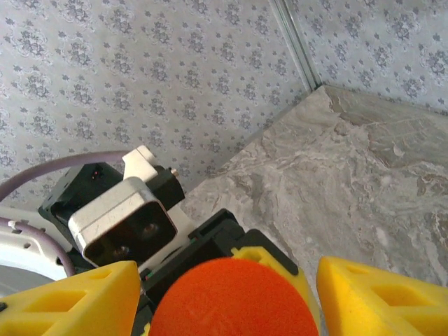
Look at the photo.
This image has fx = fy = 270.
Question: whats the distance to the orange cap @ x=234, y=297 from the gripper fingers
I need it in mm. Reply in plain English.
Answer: Straight-line range from the fingertips to the orange cap @ x=234, y=297: 14 mm.

